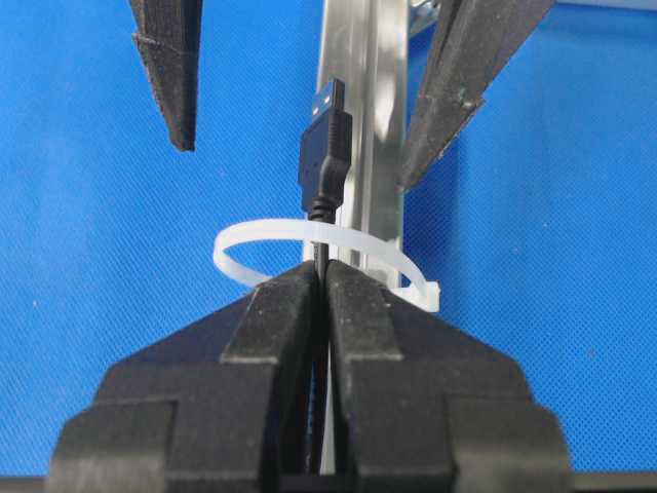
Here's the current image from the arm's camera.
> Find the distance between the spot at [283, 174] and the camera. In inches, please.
about 9.2 in
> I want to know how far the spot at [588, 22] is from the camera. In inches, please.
about 10.0 in
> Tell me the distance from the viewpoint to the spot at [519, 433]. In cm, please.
about 7.8 cm
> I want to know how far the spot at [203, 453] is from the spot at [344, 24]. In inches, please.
about 7.8 in
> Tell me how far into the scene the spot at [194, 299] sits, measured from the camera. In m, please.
about 0.215 m
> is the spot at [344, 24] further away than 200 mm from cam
yes
